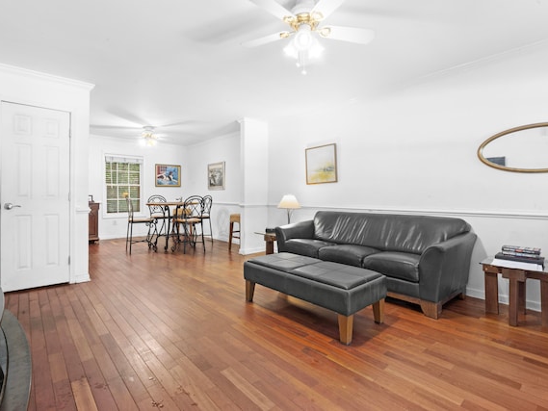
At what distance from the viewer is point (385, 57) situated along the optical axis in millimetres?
3123

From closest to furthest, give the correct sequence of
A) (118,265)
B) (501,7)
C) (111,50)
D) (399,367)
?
(399,367) → (501,7) → (111,50) → (118,265)

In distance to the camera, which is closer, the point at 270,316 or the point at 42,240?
the point at 270,316

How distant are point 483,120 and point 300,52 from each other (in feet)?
7.32

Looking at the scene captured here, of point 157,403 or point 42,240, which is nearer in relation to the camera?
point 157,403

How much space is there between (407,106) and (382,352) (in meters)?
2.99

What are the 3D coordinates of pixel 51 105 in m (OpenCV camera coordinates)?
(-2.61, -1.18, 3.42)

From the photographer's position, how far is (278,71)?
11.3 ft

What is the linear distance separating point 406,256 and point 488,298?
770 millimetres

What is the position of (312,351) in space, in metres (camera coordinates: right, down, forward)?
(0.27, 1.02, 2.09)

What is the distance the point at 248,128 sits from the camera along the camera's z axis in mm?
5519

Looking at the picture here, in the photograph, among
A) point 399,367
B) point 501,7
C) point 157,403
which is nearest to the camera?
point 157,403

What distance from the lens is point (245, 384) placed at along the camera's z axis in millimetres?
1719

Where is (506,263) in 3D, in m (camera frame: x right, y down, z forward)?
(2.01, 0.50, 2.66)

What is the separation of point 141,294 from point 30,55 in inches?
106

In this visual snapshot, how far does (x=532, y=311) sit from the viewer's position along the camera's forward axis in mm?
2887

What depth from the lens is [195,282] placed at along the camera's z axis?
12.0ft

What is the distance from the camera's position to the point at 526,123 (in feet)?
9.75

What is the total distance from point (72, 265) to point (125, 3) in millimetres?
2962

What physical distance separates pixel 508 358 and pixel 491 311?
890mm

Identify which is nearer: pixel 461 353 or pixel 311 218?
pixel 461 353

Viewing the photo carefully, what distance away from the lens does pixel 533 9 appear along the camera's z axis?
2.35m

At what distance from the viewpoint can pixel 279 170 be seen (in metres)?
5.59
